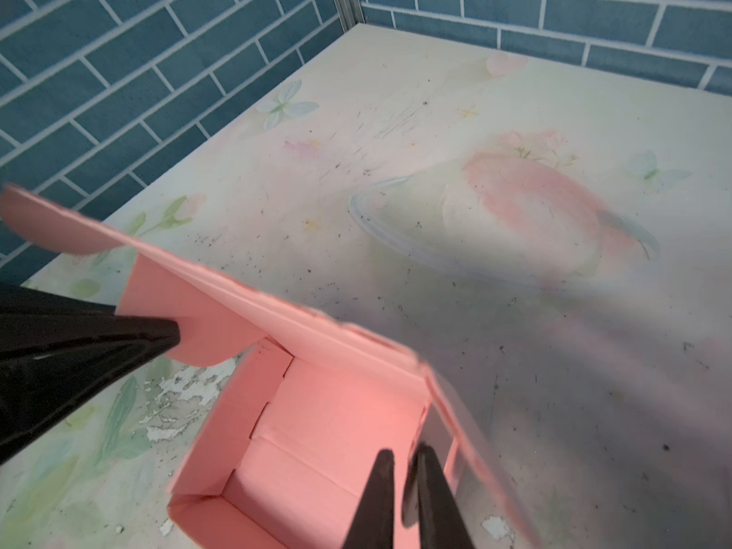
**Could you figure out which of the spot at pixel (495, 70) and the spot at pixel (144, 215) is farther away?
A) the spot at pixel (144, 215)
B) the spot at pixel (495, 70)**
A) the spot at pixel (144, 215)

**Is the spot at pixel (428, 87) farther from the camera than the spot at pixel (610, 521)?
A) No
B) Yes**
B) Yes

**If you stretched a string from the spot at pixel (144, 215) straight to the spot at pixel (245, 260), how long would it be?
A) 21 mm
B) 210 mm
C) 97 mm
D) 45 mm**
B) 210 mm

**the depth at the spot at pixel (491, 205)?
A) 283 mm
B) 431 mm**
A) 283 mm

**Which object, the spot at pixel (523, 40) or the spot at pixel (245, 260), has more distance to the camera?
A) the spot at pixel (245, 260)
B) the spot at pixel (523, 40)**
B) the spot at pixel (523, 40)

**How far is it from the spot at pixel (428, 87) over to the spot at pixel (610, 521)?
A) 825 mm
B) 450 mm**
B) 450 mm

